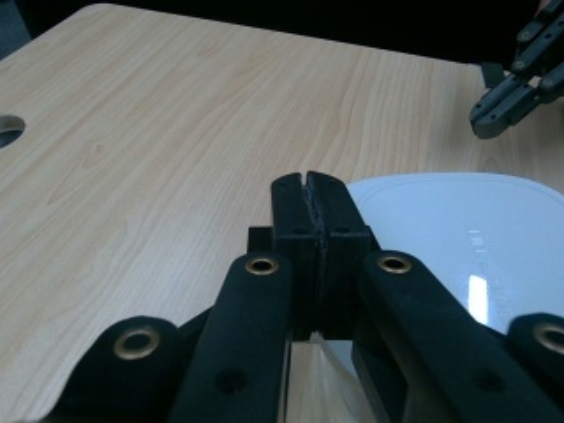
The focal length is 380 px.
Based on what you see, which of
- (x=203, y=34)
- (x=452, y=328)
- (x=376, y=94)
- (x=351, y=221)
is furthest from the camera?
(x=203, y=34)

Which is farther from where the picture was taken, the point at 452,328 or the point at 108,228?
the point at 108,228

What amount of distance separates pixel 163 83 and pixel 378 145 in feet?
0.69

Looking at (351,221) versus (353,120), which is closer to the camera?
(351,221)

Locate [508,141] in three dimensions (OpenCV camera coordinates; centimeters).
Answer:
(18.7, -5.8, 31.7)

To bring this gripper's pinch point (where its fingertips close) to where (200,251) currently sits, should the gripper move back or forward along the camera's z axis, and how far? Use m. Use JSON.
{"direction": "forward", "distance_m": 0.135}

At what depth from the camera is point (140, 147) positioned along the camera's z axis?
309 millimetres

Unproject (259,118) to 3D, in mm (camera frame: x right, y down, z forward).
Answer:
(-19, -80, 333)

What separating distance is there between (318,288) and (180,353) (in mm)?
38

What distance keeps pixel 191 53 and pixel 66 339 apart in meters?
0.30

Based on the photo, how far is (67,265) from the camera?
0.24 metres

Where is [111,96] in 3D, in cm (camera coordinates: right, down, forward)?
(-15.8, -10.7, 35.2)

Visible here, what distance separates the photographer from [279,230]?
0.285 ft

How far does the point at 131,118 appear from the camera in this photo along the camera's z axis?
1.088 ft

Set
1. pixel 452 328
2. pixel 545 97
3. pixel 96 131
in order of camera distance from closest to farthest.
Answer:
1. pixel 452 328
2. pixel 545 97
3. pixel 96 131

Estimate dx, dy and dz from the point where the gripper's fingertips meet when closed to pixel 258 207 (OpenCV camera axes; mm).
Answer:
(-25, -5, 159)

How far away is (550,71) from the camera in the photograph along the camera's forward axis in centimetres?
24.8

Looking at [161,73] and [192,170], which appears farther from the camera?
[161,73]

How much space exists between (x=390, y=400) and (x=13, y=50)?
2044 mm

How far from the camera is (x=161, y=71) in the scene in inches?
14.91

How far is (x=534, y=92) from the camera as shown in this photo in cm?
25.1

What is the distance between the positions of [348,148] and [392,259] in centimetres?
23.9

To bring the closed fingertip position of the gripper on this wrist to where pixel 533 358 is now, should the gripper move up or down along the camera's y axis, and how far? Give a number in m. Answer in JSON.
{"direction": "down", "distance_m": 0.019}

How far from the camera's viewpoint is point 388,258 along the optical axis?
0.08 metres

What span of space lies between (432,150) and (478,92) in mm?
105

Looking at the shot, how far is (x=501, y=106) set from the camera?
0.837 feet

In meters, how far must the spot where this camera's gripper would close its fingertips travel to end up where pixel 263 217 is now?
0.15
